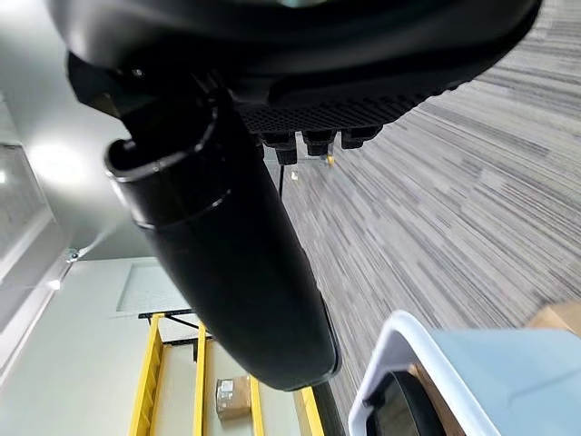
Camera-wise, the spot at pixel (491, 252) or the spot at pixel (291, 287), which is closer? spot at pixel (291, 287)
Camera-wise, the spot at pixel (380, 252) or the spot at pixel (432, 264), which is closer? spot at pixel (432, 264)
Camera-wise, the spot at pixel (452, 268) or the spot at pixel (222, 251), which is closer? spot at pixel (222, 251)
